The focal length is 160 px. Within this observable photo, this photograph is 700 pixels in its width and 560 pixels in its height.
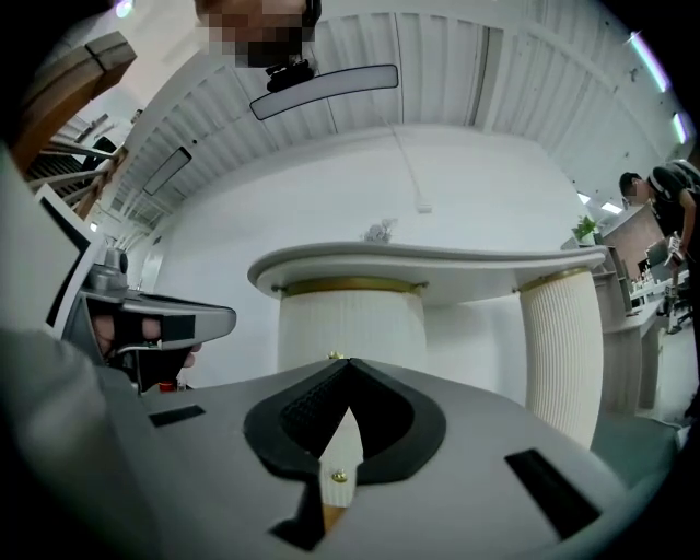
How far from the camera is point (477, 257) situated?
244 mm

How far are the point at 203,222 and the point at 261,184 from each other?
84.6cm

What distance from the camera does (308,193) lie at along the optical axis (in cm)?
117.9

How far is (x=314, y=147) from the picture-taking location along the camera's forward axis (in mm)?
1439

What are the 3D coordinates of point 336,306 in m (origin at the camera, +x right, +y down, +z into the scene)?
(-0.020, 0.046, 0.265)

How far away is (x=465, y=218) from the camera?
2.791 feet

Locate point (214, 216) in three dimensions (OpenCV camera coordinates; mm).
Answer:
(-1457, -680, 1437)

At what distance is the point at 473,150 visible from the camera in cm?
103.4

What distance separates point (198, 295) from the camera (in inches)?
43.80

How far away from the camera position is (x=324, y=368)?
93 mm

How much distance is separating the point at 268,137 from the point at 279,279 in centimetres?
213.9

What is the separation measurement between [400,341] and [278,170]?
185.6cm

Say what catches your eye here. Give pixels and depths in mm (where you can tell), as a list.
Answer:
- knob (341, 476)
- pedestal (351, 322): 255 mm

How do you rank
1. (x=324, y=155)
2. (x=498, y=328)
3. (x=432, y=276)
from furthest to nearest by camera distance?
(x=324, y=155) → (x=498, y=328) → (x=432, y=276)

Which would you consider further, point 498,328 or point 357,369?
point 498,328

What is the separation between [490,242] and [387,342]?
0.973 metres

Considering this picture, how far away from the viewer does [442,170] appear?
100.7 centimetres

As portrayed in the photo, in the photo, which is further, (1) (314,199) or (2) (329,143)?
(2) (329,143)
